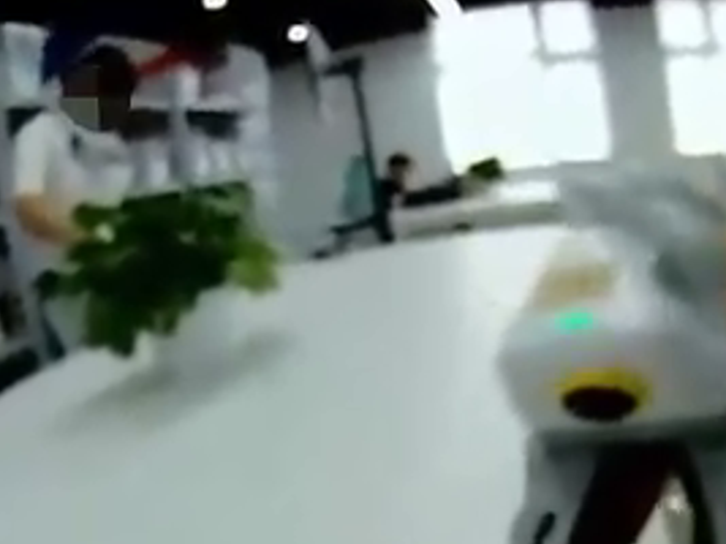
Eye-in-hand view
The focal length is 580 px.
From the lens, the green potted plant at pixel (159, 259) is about 77.0 centimetres away.
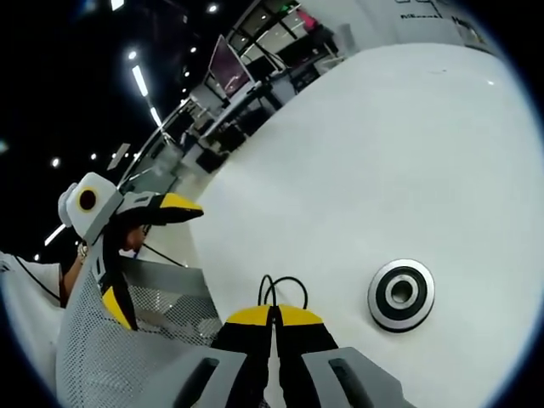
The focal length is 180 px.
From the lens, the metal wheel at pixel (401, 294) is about 7.6 centimetres away.
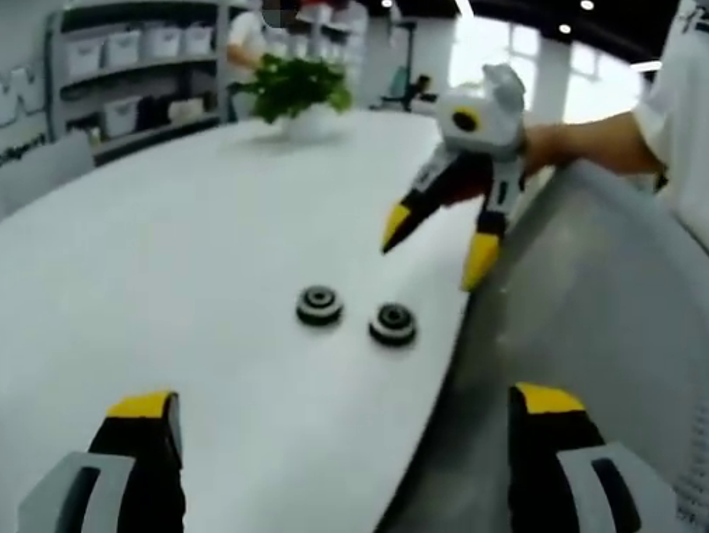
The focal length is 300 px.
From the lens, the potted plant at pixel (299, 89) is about 75.2 centimetres away.
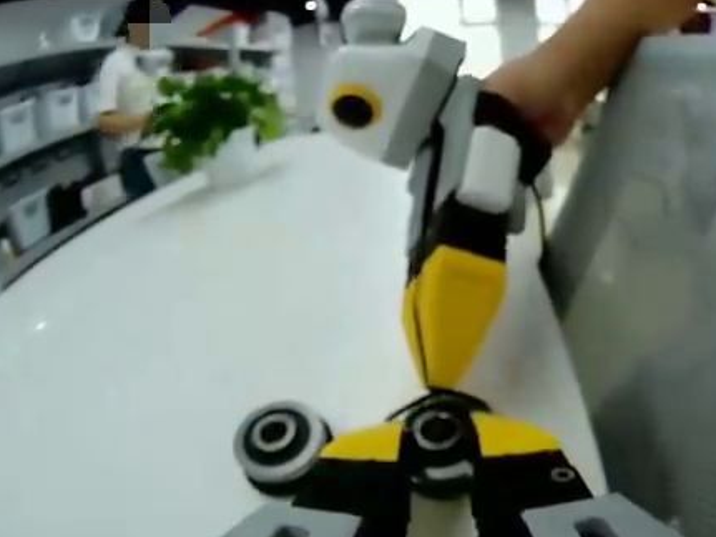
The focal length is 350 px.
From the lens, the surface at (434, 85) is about 14.9 centimetres away.
